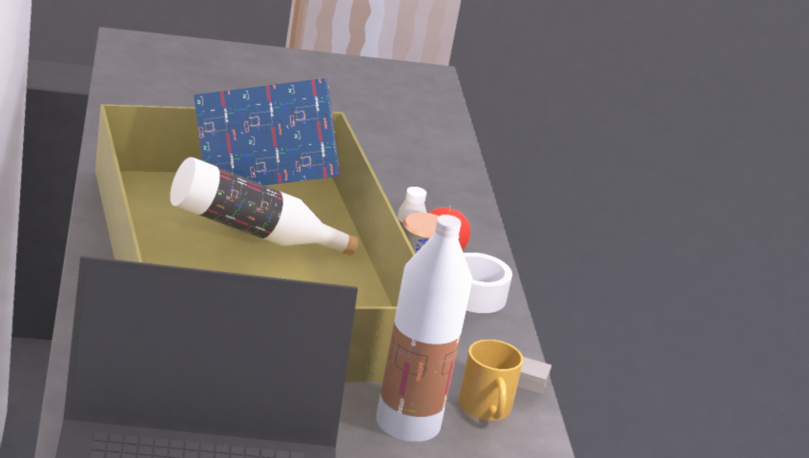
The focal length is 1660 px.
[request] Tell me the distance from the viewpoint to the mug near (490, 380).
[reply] Approx. 2.24m.
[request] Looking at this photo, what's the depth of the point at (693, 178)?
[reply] Approx. 5.25m.
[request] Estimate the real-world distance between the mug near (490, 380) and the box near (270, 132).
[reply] Approx. 0.58m.
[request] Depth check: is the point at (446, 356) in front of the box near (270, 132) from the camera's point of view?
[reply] Yes.
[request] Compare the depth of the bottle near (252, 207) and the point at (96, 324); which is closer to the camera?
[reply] The point at (96, 324).
